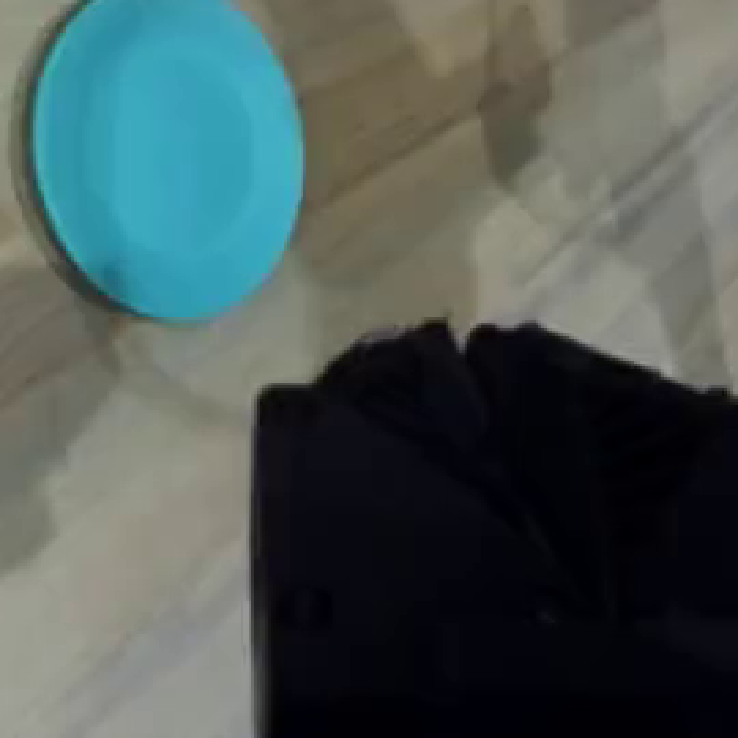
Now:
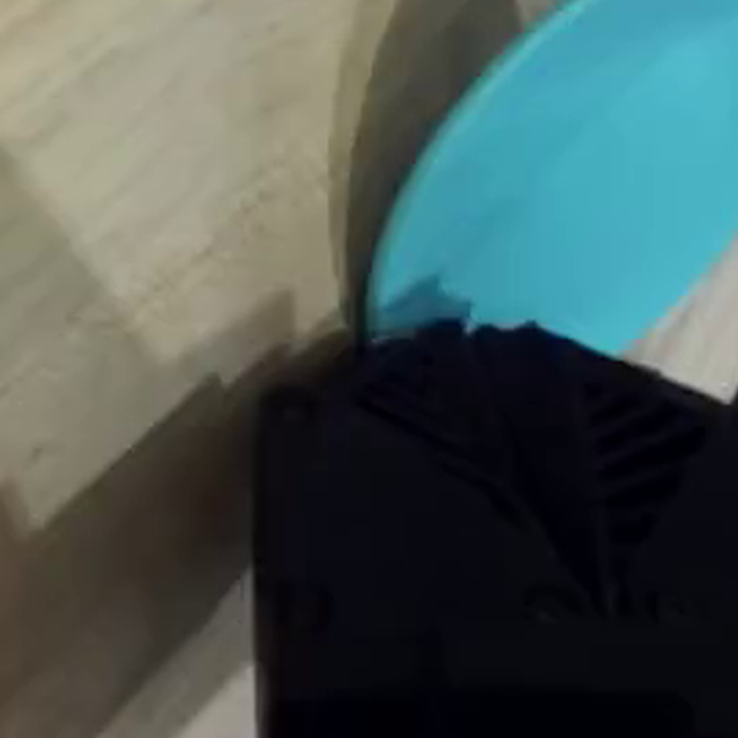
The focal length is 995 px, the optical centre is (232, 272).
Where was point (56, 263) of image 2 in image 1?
out of view
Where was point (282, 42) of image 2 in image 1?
out of view
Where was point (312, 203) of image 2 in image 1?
out of view
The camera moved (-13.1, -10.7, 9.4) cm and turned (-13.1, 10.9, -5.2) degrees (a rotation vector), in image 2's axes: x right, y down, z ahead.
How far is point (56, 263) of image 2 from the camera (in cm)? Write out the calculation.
Match in image 1: out of view, so can't triangulate
Estimated depth ≈ 12.3 cm
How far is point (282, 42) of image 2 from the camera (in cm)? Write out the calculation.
Match in image 1: out of view, so can't triangulate
Estimated depth ≈ 15.0 cm
